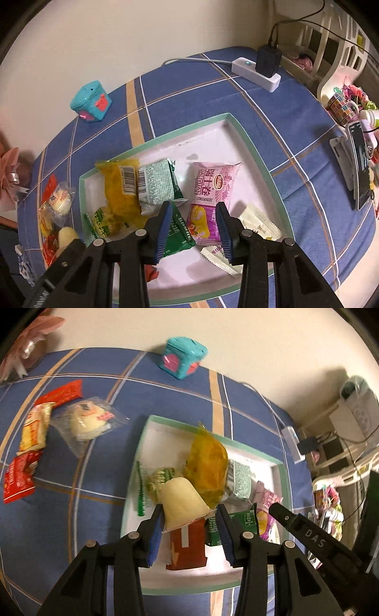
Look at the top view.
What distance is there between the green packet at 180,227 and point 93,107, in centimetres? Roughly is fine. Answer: about 32 centimetres
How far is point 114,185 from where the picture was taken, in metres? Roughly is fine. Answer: about 0.18 metres
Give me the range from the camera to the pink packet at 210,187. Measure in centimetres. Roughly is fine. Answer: about 16 centimetres
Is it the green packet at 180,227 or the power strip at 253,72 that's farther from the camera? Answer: the power strip
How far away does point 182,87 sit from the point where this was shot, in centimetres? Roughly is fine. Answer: about 29 centimetres
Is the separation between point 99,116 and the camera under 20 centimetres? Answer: nope
